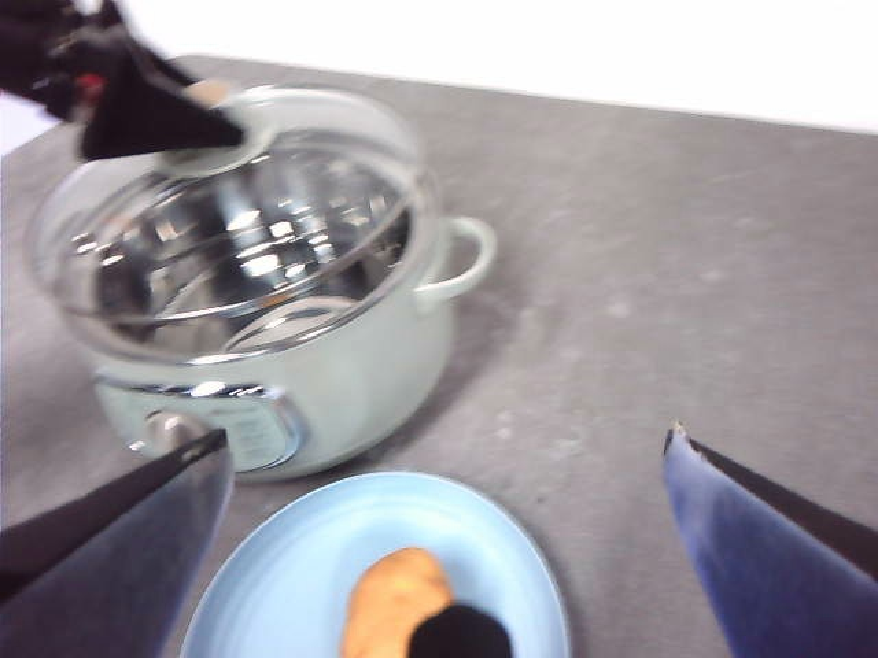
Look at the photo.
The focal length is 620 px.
Query: would 0.4 meters of forward travel leave the gripper short of the plate at 295,562
Reply YES or NO.
Result: NO
Query: How far does the hand need to go straight ahead to be even with the steamer at 358,362? (Unit: m)
Result: 0.206 meters
Query: gripper pushed 0.55 meters where it points... still short of the lid at 248,221? Reply YES or NO.
Result: NO
Query: pointing at the plate at 295,562: required horizontal and vertical move
(Unit: m)
Result: Left: 0.092 meters; down: 0.193 meters
Query: The gripper must shift which way to line up with the potato at 395,601, left or right?
Result: Left
